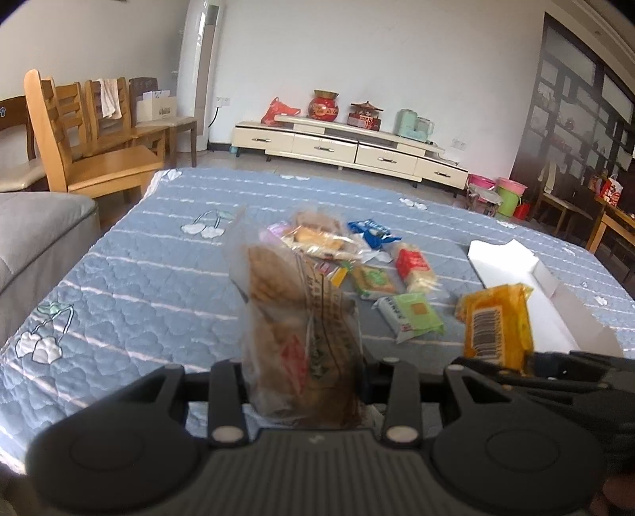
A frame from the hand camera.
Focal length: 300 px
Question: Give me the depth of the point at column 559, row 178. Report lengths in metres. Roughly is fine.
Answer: 2.2

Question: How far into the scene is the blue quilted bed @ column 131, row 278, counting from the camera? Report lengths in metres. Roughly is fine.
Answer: 0.3

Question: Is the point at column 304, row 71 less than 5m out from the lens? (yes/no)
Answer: Yes

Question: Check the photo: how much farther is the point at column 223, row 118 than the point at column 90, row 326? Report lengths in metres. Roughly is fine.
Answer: 2.1

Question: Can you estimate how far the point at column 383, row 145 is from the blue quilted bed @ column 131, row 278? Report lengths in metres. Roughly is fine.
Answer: 2.4

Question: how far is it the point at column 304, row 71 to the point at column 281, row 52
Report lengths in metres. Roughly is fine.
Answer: 0.3

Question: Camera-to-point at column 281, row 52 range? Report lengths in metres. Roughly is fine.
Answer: 1.9

